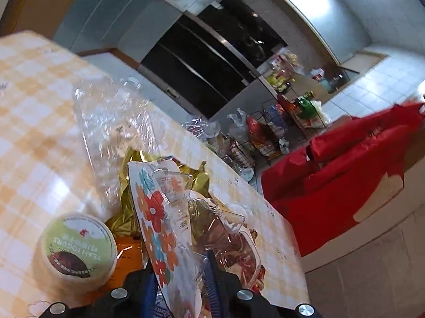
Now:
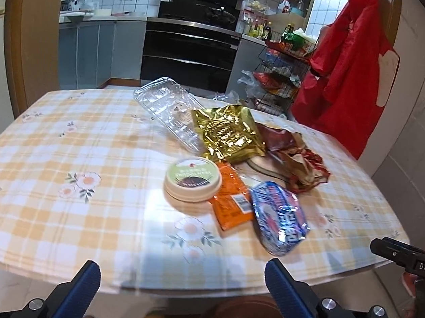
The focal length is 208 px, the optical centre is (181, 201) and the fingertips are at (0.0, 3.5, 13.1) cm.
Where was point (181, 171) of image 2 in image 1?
[64, 236]
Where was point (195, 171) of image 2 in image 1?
[82, 246]
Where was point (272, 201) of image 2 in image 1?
out of view
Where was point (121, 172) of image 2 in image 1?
[1, 194]
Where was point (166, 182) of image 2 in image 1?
[39, 243]
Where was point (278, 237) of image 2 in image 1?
out of view
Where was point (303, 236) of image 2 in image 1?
out of view
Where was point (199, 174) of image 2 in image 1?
[83, 255]
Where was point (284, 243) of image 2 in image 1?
out of view
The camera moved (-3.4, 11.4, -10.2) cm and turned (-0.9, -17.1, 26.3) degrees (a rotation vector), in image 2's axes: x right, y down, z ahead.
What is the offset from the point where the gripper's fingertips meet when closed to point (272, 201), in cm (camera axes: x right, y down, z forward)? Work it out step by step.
In image 1: out of view, so can't triangulate
Depth ≈ 29.9 cm
Right of the camera ≈ 14.0 cm
Down from the camera ≈ 0.0 cm
From the fingertips = (right, down, depth) − fingertips = (14.0, 0.0, 29.9) − (0.0, 3.5, 13.1) = (14.0, -3.5, 16.8) cm
Would closing now pinch that exact spot? no
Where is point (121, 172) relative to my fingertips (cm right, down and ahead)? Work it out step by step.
In image 1: (1, 194)
Lens distortion: too large to triangulate
Depth ≈ 32.2 cm
Right of the camera ≈ -9.6 cm
Down from the camera ≈ -4.7 cm
From the fingertips = (right, down, depth) − fingertips = (-9.6, -4.7, 32.2) − (0.0, 3.5, 13.1) = (-9.6, -8.2, 19.1) cm
Would closing now pinch that exact spot? no
